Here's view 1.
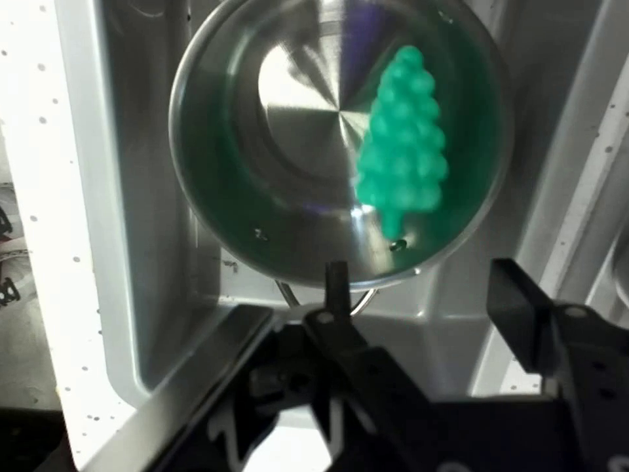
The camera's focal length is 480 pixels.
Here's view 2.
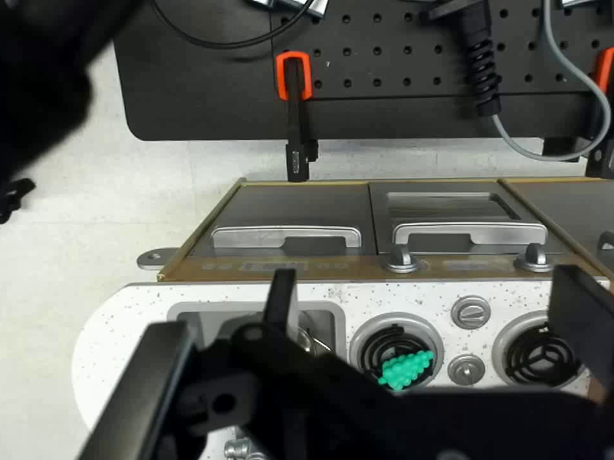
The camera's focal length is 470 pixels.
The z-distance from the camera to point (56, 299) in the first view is 0.217 meters.
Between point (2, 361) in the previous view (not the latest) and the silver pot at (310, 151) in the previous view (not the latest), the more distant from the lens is point (2, 361) in the previous view (not the latest).
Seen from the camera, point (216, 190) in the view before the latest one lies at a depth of 0.210 meters.
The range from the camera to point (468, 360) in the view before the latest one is 0.242 meters.
